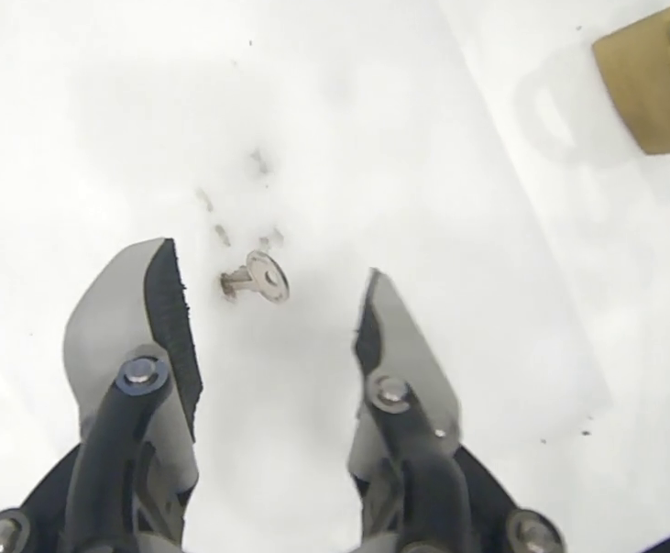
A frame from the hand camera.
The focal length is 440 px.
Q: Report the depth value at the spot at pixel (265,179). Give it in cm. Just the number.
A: 15.6
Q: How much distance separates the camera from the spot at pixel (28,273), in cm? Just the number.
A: 15.2
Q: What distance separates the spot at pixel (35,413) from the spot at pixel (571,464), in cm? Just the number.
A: 22.5
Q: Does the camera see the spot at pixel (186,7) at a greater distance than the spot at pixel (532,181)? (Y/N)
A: N
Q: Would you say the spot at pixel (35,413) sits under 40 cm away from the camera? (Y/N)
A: Y
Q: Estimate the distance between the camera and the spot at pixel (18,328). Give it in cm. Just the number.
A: 15.5
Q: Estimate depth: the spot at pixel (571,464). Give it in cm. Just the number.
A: 19.2
